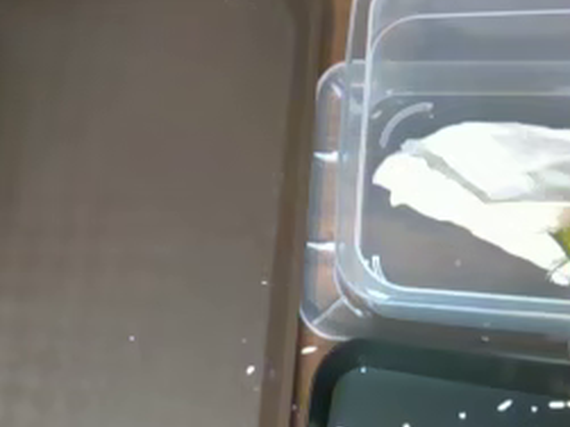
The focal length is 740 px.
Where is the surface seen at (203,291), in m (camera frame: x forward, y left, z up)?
(0.367, 0.041, -0.039)

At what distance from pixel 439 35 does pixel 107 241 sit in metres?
0.18

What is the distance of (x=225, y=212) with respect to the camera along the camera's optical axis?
37.9 centimetres

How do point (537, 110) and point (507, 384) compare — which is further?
point (537, 110)

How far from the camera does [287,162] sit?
0.39 meters

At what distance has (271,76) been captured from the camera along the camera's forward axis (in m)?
0.40

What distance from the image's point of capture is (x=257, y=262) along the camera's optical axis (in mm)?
371

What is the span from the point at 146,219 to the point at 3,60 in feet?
0.43

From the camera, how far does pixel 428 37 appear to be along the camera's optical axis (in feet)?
1.13

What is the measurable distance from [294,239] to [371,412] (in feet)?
0.29

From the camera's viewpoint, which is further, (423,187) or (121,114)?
(121,114)

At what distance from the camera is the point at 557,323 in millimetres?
309

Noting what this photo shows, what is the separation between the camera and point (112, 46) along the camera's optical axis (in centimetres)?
40.8

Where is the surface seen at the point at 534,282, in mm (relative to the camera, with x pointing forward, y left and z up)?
(357, -108, -32)

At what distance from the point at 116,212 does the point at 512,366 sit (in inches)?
7.92

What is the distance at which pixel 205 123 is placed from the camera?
1.288ft

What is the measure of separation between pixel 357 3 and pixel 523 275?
0.14 meters

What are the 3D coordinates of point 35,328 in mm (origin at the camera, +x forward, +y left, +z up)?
(363, 129, -59)

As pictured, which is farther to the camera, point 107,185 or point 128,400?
point 107,185

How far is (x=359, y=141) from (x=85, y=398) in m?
0.18

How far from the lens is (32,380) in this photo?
35.6 centimetres
